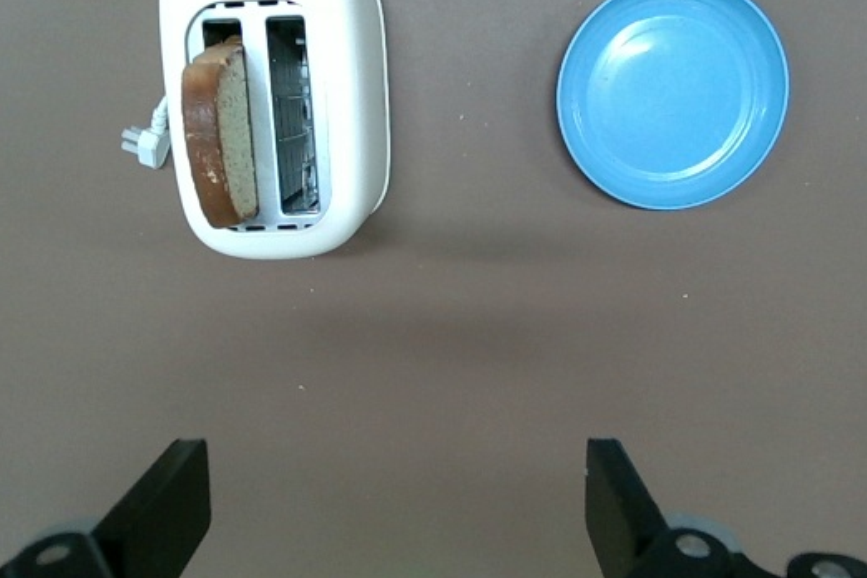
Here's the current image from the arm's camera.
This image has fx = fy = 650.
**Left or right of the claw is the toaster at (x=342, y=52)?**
Left, as far as I can tell.

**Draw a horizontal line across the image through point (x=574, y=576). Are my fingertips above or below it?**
In the image, the fingertips are above point (x=574, y=576).

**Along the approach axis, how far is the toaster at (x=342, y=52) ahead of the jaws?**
Roughly 26.6 cm.

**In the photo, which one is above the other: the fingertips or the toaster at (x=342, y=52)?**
The toaster at (x=342, y=52) appears above the fingertips in the photo.

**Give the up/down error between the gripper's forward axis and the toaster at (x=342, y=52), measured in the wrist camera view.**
I'd say 14.1 cm up.

